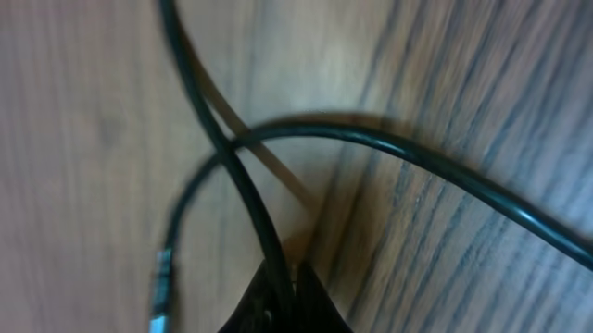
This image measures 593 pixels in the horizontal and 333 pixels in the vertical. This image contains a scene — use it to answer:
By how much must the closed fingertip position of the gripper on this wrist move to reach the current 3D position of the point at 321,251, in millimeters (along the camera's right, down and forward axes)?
(10, -6, 6)

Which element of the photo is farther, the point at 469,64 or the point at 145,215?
the point at 145,215

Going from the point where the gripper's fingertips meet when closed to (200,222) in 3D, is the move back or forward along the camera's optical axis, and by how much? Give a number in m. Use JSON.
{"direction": "forward", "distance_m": 0.018}

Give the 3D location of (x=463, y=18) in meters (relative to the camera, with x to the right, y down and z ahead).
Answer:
(0.042, -0.036, 0.074)

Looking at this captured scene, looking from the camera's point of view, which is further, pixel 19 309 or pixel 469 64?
pixel 19 309

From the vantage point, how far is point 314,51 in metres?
0.085

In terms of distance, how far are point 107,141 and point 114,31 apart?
1.58 inches

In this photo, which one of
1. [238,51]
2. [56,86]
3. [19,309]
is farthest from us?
[19,309]

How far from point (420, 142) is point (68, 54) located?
12.7 centimetres

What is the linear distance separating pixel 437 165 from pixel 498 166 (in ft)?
0.056

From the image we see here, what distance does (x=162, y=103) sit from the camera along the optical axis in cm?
10.3

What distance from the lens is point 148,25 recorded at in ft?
0.321

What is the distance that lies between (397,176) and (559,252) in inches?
1.86

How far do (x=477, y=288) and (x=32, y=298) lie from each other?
20.9 cm

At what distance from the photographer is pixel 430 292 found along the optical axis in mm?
95

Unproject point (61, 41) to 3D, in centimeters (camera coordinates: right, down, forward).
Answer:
(-8.6, -4.6, 11.0)

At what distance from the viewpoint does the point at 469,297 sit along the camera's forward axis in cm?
9.2

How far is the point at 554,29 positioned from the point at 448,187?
0.044 metres

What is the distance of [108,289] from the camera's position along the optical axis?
13.9cm

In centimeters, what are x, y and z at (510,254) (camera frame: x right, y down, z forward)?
(6.2, 2.6, 8.5)

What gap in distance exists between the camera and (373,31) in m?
0.080

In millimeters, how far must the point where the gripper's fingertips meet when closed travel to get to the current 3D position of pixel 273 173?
33

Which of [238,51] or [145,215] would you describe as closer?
[238,51]

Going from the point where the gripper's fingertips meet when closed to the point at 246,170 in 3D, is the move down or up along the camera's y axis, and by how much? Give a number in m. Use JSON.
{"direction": "up", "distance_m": 0.033}

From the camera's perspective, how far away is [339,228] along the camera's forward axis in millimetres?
97

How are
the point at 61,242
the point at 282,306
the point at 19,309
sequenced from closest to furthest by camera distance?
the point at 282,306 < the point at 61,242 < the point at 19,309

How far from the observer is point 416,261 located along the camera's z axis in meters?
0.094
